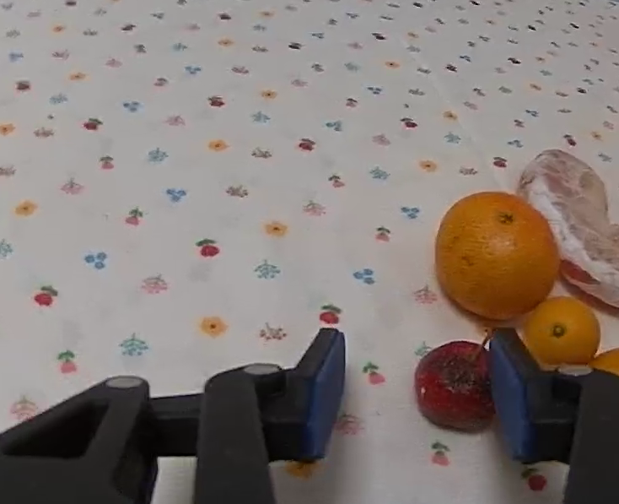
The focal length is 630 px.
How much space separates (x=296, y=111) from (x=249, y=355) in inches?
5.24

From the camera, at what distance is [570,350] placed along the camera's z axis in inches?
7.16

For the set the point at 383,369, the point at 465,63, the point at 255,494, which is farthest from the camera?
the point at 465,63

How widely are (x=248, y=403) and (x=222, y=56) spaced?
23.8cm

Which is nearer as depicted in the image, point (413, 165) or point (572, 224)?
point (572, 224)

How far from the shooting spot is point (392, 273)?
0.711ft

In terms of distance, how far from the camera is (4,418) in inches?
5.98

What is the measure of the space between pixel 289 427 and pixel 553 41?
39.2 centimetres

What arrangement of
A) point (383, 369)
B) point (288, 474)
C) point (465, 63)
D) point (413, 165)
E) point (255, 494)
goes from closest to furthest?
point (255, 494)
point (288, 474)
point (383, 369)
point (413, 165)
point (465, 63)

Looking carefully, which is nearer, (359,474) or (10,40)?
(359,474)

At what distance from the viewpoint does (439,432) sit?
0.17 meters

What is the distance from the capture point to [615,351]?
7.16 inches

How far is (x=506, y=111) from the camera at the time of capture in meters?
0.31

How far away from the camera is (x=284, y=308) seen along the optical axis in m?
0.20

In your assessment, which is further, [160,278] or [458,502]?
[160,278]

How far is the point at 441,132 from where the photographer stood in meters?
0.29

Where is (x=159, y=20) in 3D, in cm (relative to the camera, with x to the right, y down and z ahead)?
(-8.4, -12.1, 31.5)

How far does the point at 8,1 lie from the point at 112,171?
166mm

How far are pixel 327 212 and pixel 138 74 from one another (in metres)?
0.12

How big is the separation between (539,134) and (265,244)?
169 mm

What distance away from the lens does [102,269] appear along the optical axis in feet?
0.64

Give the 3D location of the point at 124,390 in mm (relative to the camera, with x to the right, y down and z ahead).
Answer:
(-32, 23, 101)

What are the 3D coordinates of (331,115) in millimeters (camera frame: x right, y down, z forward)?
(10, -62, 280)
